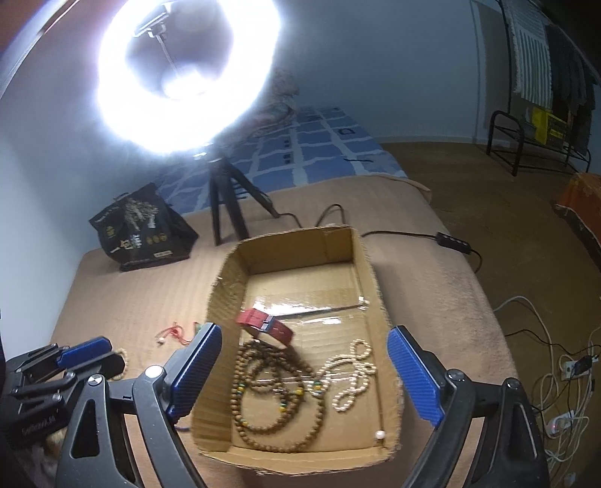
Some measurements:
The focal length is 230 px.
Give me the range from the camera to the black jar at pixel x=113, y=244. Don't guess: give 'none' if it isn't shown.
none
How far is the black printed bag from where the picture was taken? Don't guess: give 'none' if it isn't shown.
Looks like 0.379 m.
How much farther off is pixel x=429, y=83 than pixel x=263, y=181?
Pixel x=429, y=83 is farther by 0.472 m.
